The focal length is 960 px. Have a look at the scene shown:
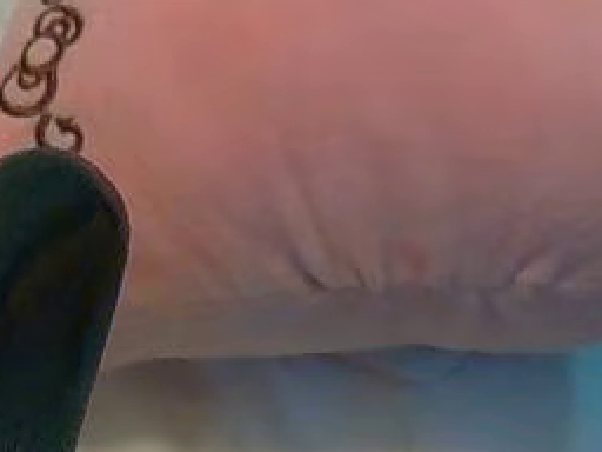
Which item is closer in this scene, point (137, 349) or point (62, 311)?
point (62, 311)

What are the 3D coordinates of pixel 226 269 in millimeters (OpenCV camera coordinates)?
(-18, 11, 246)

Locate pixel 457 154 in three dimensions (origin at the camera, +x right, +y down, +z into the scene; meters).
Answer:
(0.038, -0.017, 0.230)

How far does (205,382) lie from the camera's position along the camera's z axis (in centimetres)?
30.8

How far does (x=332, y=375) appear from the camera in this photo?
0.31 m

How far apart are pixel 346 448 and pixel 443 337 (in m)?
0.06

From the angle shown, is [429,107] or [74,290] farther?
[429,107]

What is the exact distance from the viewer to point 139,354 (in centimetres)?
26.9

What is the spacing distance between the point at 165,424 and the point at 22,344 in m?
0.23

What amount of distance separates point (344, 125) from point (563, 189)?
5.5cm

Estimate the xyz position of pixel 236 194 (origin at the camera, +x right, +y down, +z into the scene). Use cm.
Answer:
(-1.6, -0.8, 24.0)

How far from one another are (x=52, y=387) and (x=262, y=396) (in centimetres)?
22.8

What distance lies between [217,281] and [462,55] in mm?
84

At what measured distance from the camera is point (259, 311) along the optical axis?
254 millimetres

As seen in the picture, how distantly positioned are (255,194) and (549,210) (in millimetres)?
72

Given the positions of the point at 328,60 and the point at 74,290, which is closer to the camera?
the point at 74,290

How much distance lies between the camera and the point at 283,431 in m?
0.30

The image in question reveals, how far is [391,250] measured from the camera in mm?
240

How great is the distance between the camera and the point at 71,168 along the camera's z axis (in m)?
0.10

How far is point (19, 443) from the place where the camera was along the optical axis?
0.08m

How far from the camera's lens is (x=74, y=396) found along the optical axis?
0.09 metres
